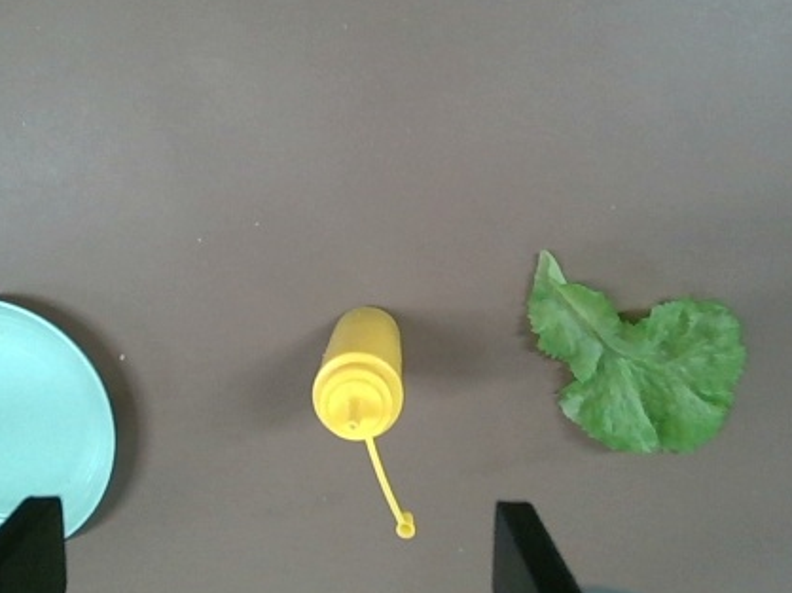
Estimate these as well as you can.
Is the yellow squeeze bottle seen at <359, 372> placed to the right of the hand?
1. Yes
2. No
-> 1
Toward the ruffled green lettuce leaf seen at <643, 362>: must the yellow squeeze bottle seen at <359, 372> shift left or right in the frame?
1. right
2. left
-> 1
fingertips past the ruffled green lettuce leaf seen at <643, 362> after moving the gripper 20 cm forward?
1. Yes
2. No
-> 2
